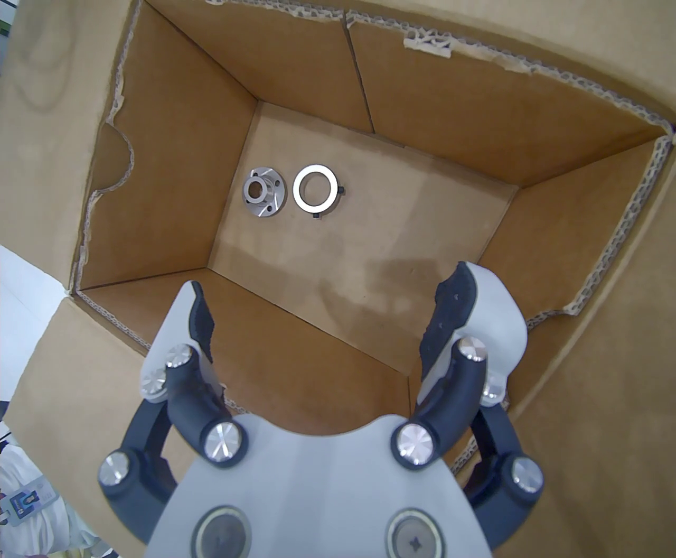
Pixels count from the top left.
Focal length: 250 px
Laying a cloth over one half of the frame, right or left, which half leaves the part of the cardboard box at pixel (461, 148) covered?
Right.
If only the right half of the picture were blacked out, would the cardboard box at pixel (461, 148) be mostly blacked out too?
Yes.
